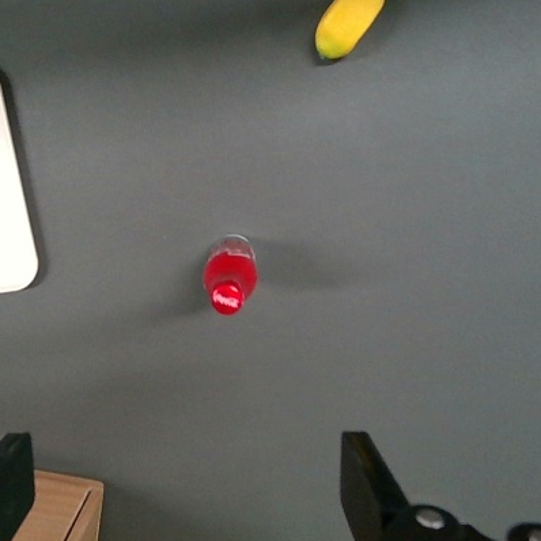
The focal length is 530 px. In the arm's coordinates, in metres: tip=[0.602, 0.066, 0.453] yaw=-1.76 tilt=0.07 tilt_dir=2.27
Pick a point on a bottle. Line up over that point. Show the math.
Bottle: at (230, 268)
Where the gripper would land: (223, 245)
Offset right in the image ≈ 0.008 m
Offset up in the image ≈ -0.013 m
Image right, in the arm's axes = (cos(yaw), sin(yaw)) = (cos(-1.76), sin(-1.76)) = (-0.188, -0.982)
Image up, in the arm's axes = (-sin(yaw), cos(yaw)) = (0.982, -0.188)
Move = offset right × image right + offset up × image up = 0.008 × (-0.188, -0.982) + (-0.013) × (0.982, -0.188) = (-0.014, -0.005) m
Target = tip + move = (0.602, 0.066) + (-0.014, -0.005) = (0.588, 0.061) m
Distance to move = √((-0.014)² + (-0.005)²) = 0.015 m
Already lined up (within 0.02 m)? 0.015 < 0.02, so yes
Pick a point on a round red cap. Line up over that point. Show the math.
Round red cap: at (227, 298)
Where the gripper would land: (223, 245)
Offset right in the image ≈ 0.006 m
Offset up in the image ≈ -0.027 m
Image right, in the arm's axes = (cos(yaw), sin(yaw)) = (cos(-1.76), sin(-1.76)) = (-0.188, -0.982)
Image up, in the arm's axes = (-sin(yaw), cos(yaw)) = (0.982, -0.188)
Move = offset right × image right + offset up × image up = 0.006 × (-0.188, -0.982) + (-0.027) × (0.982, -0.188) = (-0.028, -0.001) m
Target = tip + move = (0.602, 0.066) + (-0.028, -0.001) = (0.574, 0.065) m
Distance to move = √((-0.028)² + (-0.001)²) = 0.028 m
Already lined up (within 0.02 m)? 0.028 ≥ 0.02, so no
